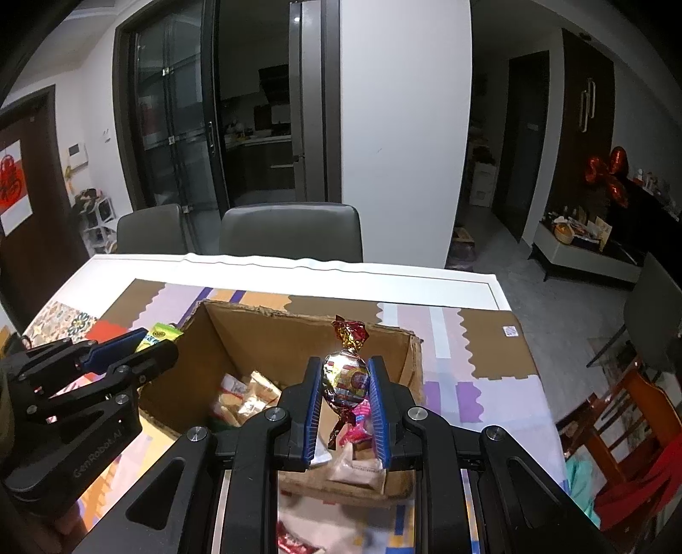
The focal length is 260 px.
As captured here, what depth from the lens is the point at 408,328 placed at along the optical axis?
441 mm

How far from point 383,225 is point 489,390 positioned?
1.128 meters

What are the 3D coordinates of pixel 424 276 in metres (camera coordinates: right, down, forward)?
(0.175, -0.038, 0.563)

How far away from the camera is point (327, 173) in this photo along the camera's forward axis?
3.946 ft

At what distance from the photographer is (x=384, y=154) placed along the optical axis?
110.5 cm

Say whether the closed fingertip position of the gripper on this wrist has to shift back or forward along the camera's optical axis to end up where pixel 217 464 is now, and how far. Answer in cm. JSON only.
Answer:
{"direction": "back", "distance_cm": 7.0}

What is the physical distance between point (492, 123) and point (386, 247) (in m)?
2.818

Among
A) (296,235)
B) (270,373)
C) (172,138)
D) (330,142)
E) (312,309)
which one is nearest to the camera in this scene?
(270,373)

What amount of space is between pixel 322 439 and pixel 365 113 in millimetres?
1221

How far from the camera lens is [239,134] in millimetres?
3014

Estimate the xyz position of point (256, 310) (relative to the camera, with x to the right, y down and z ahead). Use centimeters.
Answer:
(-9.0, 1.7, 25.6)

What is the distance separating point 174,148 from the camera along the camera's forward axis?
4.024 feet

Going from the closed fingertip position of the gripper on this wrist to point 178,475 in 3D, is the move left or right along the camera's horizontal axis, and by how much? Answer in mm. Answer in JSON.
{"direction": "left", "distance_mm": 47}

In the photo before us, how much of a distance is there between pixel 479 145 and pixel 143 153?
12.075ft

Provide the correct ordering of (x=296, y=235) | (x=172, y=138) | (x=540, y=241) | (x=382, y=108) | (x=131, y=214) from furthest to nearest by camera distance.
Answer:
(x=540, y=241), (x=172, y=138), (x=382, y=108), (x=131, y=214), (x=296, y=235)

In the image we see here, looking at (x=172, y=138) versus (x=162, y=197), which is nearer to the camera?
(x=172, y=138)

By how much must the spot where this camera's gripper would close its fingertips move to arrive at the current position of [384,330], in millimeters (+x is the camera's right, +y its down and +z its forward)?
(35, -3, 107)

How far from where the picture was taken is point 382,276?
1.852 ft

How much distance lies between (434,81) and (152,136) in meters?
1.746

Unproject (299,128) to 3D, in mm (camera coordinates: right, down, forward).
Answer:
(-258, -941, 1278)

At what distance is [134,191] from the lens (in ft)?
4.432

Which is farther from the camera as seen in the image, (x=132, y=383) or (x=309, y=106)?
(x=309, y=106)

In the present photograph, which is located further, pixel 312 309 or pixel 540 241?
pixel 540 241

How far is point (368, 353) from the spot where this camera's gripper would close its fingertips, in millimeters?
133

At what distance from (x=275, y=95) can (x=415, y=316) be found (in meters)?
3.631

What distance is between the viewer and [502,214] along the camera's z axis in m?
2.679

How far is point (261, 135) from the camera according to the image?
9.803 feet
